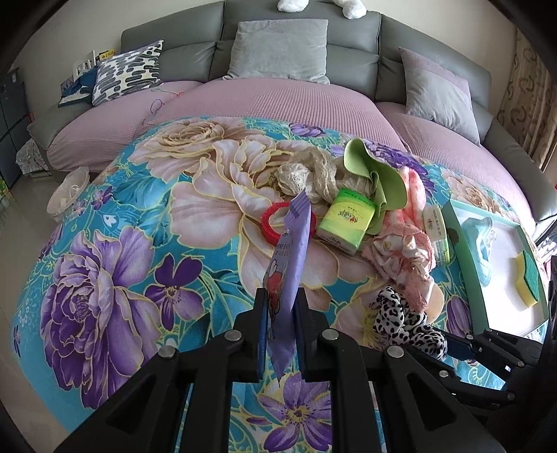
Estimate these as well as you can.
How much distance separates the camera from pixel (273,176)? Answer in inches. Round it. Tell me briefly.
11 in from the camera.

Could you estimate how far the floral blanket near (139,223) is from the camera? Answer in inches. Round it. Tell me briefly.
9 in, roughly.

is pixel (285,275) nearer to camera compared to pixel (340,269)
Yes

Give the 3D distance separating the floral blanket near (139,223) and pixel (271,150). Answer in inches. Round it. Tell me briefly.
Estimated: 9 in.

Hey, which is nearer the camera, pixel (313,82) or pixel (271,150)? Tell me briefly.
Pixel (271,150), by the look of it.

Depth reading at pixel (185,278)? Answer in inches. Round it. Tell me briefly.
Around 7 in.

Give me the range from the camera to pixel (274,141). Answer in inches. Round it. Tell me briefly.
About 13 in.

